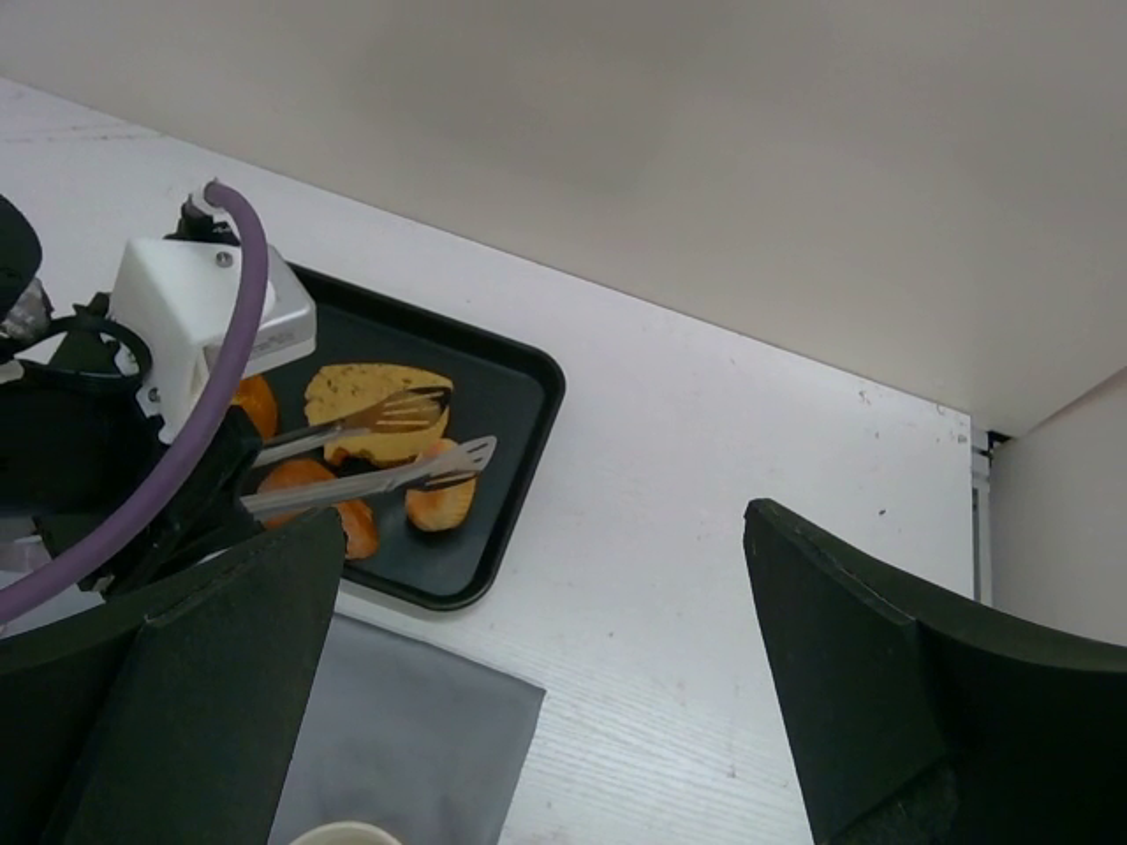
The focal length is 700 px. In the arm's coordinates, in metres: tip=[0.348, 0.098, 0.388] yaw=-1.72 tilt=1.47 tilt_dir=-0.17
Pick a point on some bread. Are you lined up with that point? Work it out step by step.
Bread: pixel (342, 388)
Going straight down, the gripper lands at: (470, 766)
Gap right in the picture ≈ -0.120 m
Gap up in the picture ≈ 0.265 m
Picture right, in the arm's axes = (cos(yaw), sin(yaw)) = (cos(-1.72), sin(-1.72)) = (-0.149, -0.989)
Picture up, in the arm's axes = (-sin(yaw), cos(yaw)) = (0.989, -0.149)
Move = gap right × picture right + gap up × picture up = -0.120 × (-0.149, -0.989) + 0.265 × (0.989, -0.149) = (0.280, 0.079) m
Target = tip + move = (0.348, 0.098) + (0.280, 0.079) = (0.628, 0.177) m
Distance to move = √(0.280² + 0.079²) = 0.291 m
Lined up (within 0.02 m)? 0.291 ≥ 0.02, so no
